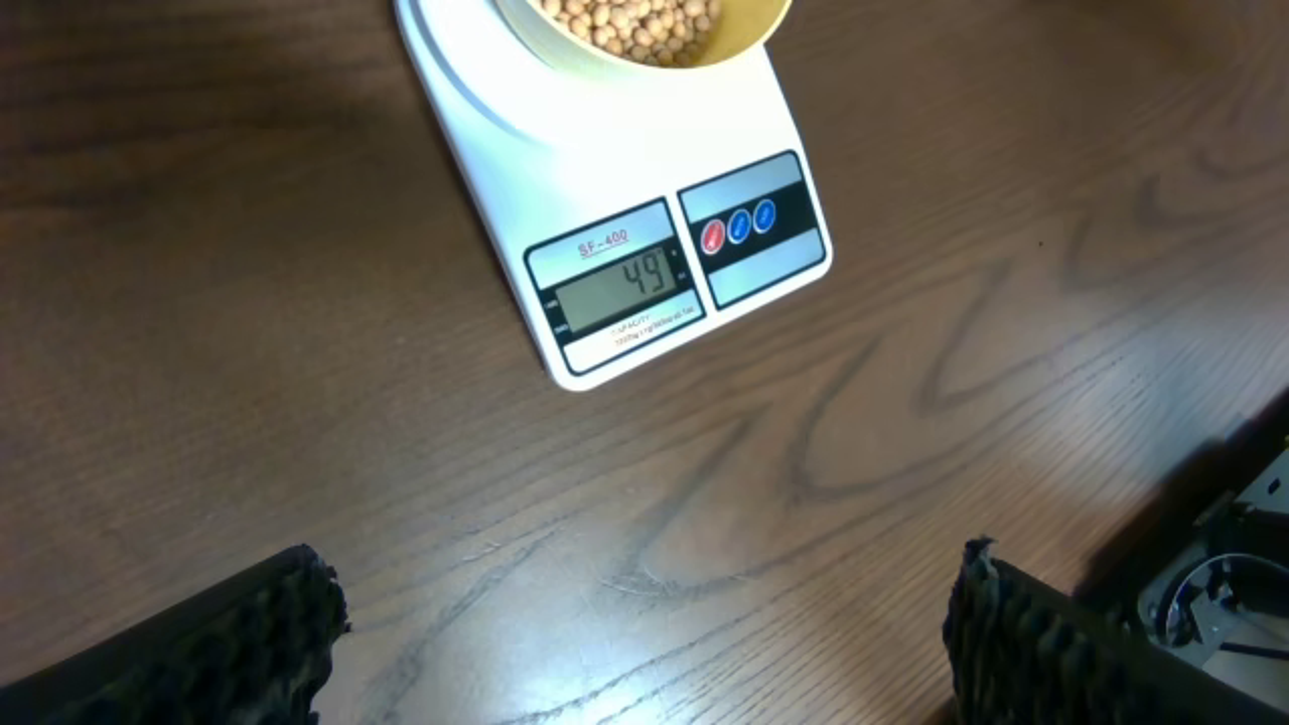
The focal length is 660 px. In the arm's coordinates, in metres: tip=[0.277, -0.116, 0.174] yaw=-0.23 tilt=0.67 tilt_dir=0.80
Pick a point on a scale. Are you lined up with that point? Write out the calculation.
Scale: at (641, 188)
Where the gripper would land, going straight down: (476, 488)
Gap right in the picture: about 0.059 m
Gap up in the picture: about 0.124 m
Picture right, in the arm's axes = (cos(yaw), sin(yaw)) = (cos(-0.23), sin(-0.23)) = (0.974, -0.228)
Picture up, in the arm's axes = (-sin(yaw), cos(yaw)) = (0.228, 0.974)
Move = gap right * picture right + gap up * picture up = 0.059 * (0.974, -0.228) + 0.124 * (0.228, 0.974) = (0.086, 0.107) m
Target = tip + move = (0.277, -0.116) + (0.086, 0.107) = (0.363, -0.009) m
Length of the move = sqrt(0.086^2 + 0.107^2) = 0.137 m
Lined up (within 0.02 m)? 0.137 >= 0.02, so no
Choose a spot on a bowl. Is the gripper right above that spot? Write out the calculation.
Bowl: at (544, 41)
Where the gripper would land, going straight down: (476, 488)
Gap right in the picture: about 0.007 m
Gap up in the picture: about 0.153 m
Picture right, in the arm's axes = (cos(yaw), sin(yaw)) = (cos(-0.23), sin(-0.23)) = (0.974, -0.228)
Picture up, in the arm's axes = (-sin(yaw), cos(yaw)) = (0.228, 0.974)
Move = gap right * picture right + gap up * picture up = 0.007 * (0.974, -0.228) + 0.153 * (0.228, 0.974) = (0.042, 0.147) m
Target = tip + move = (0.277, -0.116) + (0.042, 0.147) = (0.319, 0.031) m
Length of the move = sqrt(0.042^2 + 0.147^2) = 0.153 m
Lined up (within 0.02 m)? 0.153 >= 0.02, so no
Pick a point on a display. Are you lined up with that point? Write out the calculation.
Display: at (633, 280)
Where the gripper would land, going straight down: (476, 488)
Gap right in the picture: about 0.058 m
Gap up in the picture: about 0.085 m
Picture right, in the arm's axes = (cos(yaw), sin(yaw)) = (cos(-0.23), sin(-0.23)) = (0.974, -0.228)
Picture up, in the arm's axes = (-sin(yaw), cos(yaw)) = (0.228, 0.974)
Move = gap right * picture right + gap up * picture up = 0.058 * (0.974, -0.228) + 0.085 * (0.228, 0.974) = (0.076, 0.070) m
Target = tip + move = (0.277, -0.116) + (0.076, 0.070) = (0.353, -0.046) m
Length of the move = sqrt(0.076^2 + 0.070^2) = 0.103 m
Lined up (within 0.02 m)? 0.103 >= 0.02, so no
